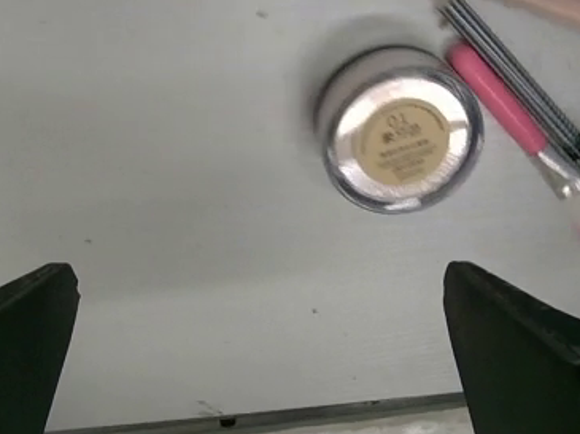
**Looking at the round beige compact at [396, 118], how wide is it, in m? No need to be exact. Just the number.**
0.07

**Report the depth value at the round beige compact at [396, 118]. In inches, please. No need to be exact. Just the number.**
9

